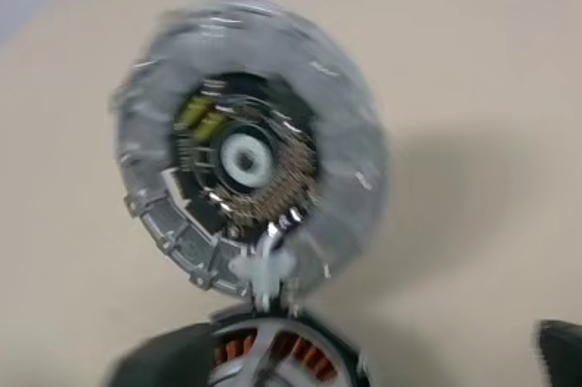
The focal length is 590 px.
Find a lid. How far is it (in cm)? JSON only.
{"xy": [254, 155], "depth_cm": 18.0}
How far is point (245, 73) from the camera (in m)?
0.169
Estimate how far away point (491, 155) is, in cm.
22.8
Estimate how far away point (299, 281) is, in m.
0.186
